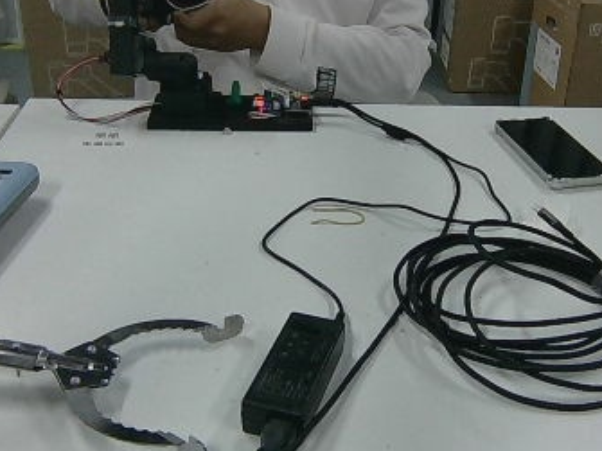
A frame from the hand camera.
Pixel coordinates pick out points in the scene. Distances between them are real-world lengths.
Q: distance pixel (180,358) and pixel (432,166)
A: 40.2 cm
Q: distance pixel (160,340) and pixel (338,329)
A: 14.3 cm
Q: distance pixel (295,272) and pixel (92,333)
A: 18.2 cm
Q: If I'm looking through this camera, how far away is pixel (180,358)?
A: 65.8 cm
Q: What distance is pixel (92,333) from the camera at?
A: 68.3 cm
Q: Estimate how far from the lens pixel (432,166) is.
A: 93.2 cm
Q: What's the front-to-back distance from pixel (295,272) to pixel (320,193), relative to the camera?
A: 12.1 cm
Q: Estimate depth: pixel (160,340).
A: 67.7 cm
